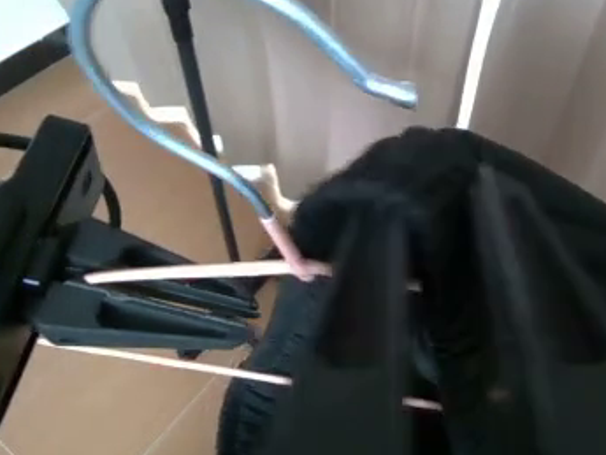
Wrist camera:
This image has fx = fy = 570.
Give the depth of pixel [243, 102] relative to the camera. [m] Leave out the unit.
1.361
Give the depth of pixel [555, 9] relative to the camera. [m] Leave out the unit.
0.639
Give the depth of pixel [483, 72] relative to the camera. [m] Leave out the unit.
0.757
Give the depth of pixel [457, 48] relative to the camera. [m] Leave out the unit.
0.776
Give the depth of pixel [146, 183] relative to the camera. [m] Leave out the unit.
1.672
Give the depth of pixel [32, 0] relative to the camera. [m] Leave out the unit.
1.760
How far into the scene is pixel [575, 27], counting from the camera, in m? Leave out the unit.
0.657
